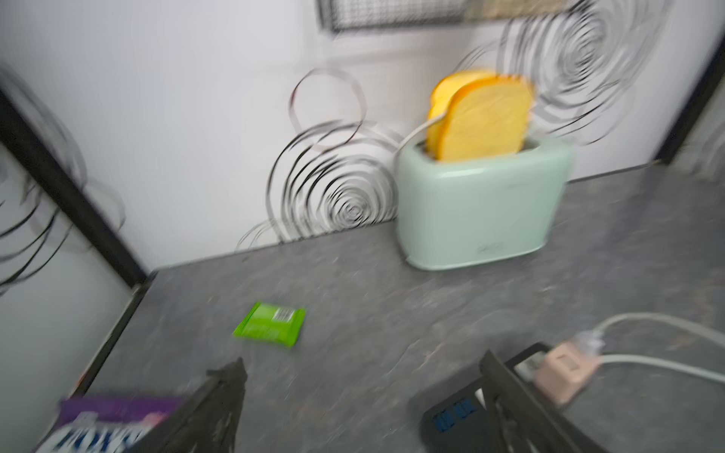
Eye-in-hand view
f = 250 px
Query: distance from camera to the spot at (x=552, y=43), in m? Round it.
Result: Around 0.44 m.
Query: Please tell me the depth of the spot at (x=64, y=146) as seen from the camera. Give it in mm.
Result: That's 370 mm.
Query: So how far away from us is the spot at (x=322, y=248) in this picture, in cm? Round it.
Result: Roughly 47 cm.
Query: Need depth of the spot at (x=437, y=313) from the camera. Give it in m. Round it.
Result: Approximately 0.34 m.
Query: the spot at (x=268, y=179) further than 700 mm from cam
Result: No.
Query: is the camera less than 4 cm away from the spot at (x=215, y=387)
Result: No.
